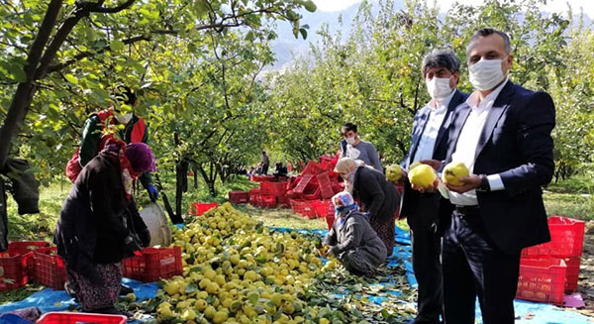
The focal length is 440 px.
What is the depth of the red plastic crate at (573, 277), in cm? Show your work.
Edges: (572, 256), (572, 293)
Real span ~ 36.6 cm
Span in pixels = 293 - 256 = 37 px
Depth = focal length * real span / span in pixels = 440 * 36.6 / 37 = 435.2 cm
